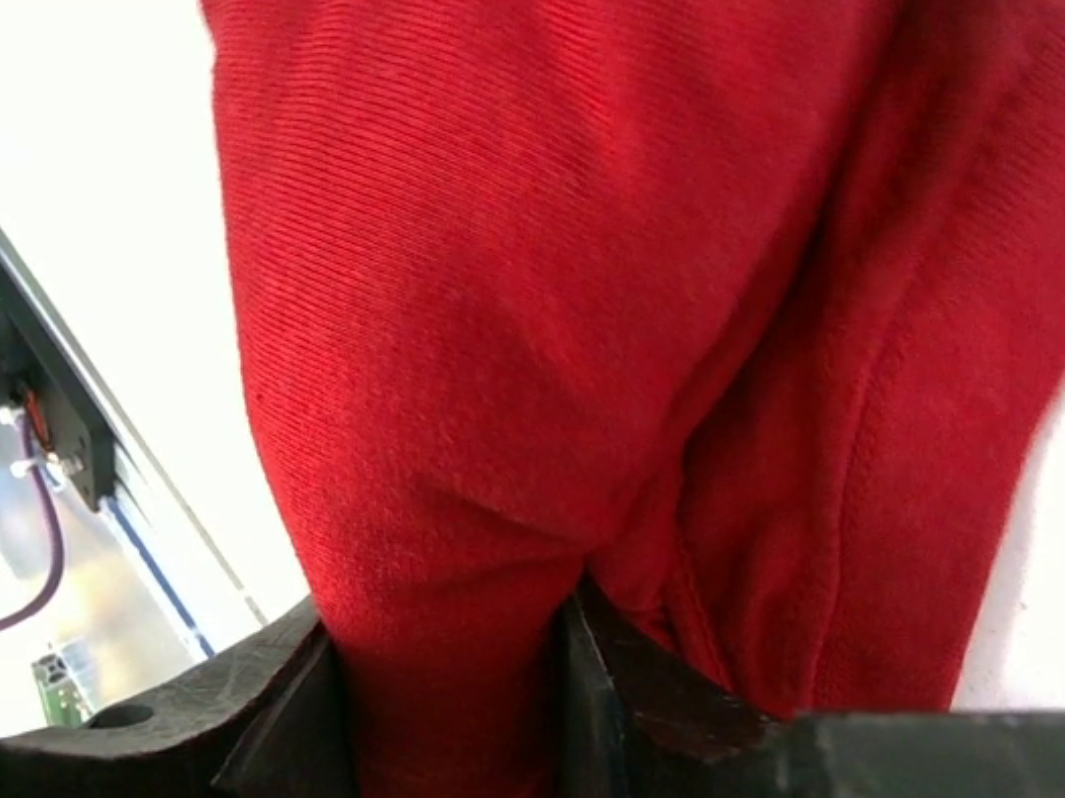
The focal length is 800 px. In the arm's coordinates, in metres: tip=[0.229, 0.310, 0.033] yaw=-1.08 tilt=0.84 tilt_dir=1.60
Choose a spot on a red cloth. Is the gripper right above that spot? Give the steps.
Red cloth: pixel (540, 291)
Where the gripper would land: (553, 516)
Gap right in the picture: about 0.034 m
Gap up in the picture: about 0.065 m
Picture right, in the arm's axes = (cos(yaw), sin(yaw)) = (cos(-1.08), sin(-1.08)) = (0.471, -0.882)
Picture up, in the arm's axes = (-sin(yaw), cos(yaw)) = (0.882, 0.471)
Move = gap right * picture right + gap up * picture up = 0.034 * (0.471, -0.882) + 0.065 * (0.882, 0.471) = (0.073, 0.001) m
Target = tip + move = (0.229, 0.310) + (0.073, 0.001) = (0.302, 0.311) m
Distance to move = sqrt(0.073^2 + 0.001^2) = 0.073 m
Lined up (within 0.02 m)? 0.073 >= 0.02, so no
